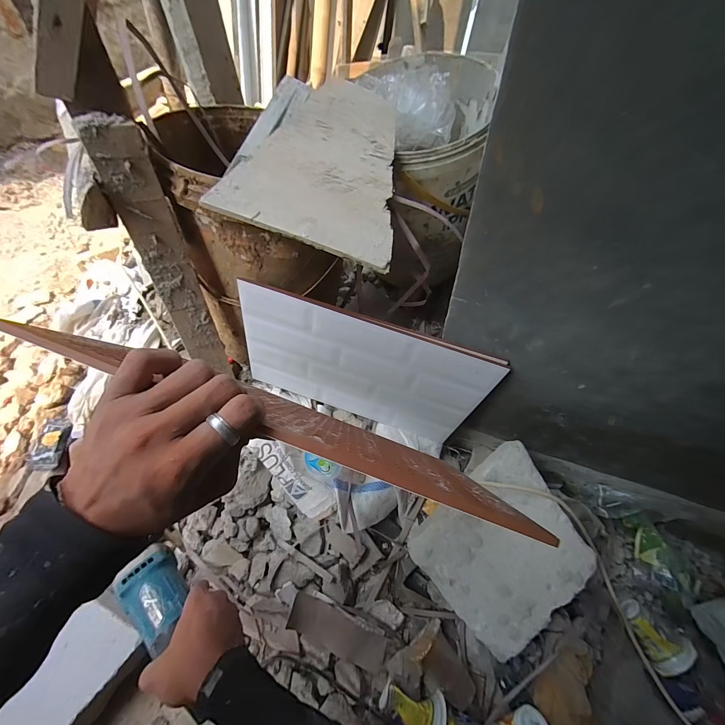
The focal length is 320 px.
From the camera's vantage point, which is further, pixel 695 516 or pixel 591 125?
pixel 695 516

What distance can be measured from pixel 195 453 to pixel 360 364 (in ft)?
1.18

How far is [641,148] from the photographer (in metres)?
0.23

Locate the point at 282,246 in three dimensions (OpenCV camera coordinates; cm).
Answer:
(-11.4, -16.5, 45.6)

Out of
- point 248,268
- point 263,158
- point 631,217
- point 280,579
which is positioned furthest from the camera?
point 280,579

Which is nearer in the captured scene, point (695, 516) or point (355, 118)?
point (355, 118)

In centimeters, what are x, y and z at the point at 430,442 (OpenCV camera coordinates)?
(13.5, 15.9, 63.5)

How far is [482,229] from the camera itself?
1.050 feet

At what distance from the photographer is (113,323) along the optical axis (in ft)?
2.45

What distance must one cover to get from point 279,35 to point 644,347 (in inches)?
106.01

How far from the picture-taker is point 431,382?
519mm

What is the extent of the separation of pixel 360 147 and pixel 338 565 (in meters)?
0.68

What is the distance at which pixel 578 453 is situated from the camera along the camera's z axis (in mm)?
550

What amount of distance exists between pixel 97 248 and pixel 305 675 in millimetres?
1757

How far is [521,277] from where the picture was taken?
344mm

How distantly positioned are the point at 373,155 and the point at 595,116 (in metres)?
0.31

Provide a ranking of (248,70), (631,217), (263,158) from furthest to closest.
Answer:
(248,70) > (263,158) > (631,217)

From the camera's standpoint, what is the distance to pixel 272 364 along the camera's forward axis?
60.0cm

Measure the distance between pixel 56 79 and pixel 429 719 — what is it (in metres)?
0.88

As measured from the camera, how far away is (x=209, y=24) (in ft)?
1.73

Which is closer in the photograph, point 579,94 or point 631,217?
point 579,94

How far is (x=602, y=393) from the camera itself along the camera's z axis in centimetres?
42.7

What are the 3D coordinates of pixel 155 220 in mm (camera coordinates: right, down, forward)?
(-262, -180, 406)
